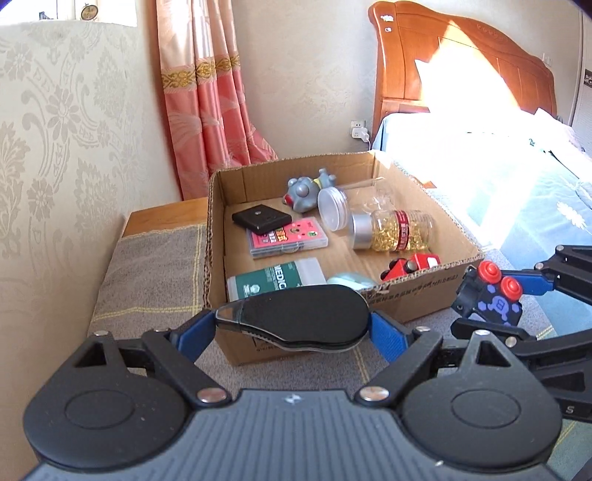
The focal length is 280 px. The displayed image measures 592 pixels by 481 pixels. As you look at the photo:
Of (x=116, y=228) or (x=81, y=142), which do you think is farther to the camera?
(x=116, y=228)

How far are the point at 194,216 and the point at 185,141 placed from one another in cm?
46.1

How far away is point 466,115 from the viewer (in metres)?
1.094

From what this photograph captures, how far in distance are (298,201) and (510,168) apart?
969 millimetres

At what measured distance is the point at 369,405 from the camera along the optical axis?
0.057m

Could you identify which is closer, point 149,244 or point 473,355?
point 473,355

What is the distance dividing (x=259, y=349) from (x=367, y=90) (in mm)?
1475

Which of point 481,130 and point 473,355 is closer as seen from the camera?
point 473,355

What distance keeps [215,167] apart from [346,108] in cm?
88.2

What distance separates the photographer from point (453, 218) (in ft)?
0.848

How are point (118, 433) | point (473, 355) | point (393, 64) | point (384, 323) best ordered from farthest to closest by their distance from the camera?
point (393, 64) > point (384, 323) > point (473, 355) > point (118, 433)

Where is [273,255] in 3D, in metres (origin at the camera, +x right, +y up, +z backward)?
(-0.020, -0.008, -0.307)

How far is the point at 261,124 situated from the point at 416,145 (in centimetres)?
75.4

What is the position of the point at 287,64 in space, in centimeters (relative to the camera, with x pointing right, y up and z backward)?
(-2.2, 88.7, -111.8)

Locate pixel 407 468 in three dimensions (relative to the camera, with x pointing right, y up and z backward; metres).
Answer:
(0.021, -0.041, -0.035)

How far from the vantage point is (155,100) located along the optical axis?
0.618 metres

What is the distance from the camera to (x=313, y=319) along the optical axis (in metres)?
0.139

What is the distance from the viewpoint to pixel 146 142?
561mm

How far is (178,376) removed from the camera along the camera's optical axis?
0.066 m

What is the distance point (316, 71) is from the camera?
3.830 feet

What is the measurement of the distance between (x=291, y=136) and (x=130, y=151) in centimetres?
103.6

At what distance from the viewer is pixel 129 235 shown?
1.229 ft

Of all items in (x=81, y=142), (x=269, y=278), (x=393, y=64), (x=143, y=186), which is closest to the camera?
(x=269, y=278)
